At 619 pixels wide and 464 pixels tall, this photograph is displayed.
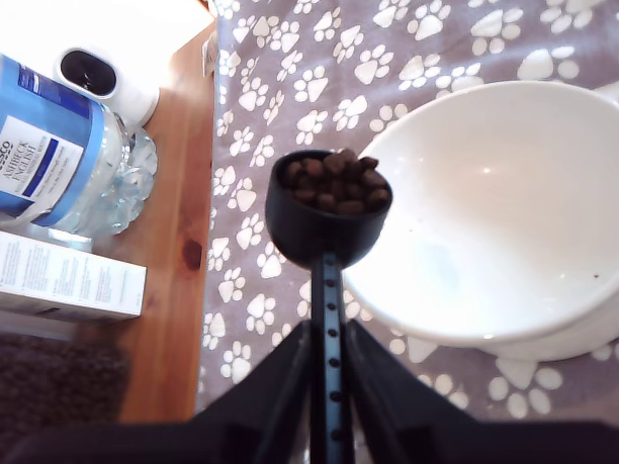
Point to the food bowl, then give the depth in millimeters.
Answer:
[508, 219], 214 millimeters

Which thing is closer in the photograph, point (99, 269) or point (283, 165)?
point (283, 165)

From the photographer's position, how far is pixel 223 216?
427 millimetres

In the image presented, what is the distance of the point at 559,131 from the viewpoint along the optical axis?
207 millimetres

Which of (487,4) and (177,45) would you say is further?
(177,45)

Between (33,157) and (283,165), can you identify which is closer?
(283,165)

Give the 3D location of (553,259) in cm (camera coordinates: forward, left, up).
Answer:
(19.3, -10.3, -1.2)

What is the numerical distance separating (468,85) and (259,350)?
0.775 feet

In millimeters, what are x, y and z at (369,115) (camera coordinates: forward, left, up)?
(340, -45, 86)

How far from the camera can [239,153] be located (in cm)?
43.9

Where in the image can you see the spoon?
(327, 253)

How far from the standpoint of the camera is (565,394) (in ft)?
0.689

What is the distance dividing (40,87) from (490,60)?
0.413 meters

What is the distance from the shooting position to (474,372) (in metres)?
0.239

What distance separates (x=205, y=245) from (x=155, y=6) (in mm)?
384

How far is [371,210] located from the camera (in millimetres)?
167

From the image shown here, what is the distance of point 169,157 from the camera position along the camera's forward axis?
539 mm

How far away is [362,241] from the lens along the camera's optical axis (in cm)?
15.5

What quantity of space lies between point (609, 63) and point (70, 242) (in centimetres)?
54.3
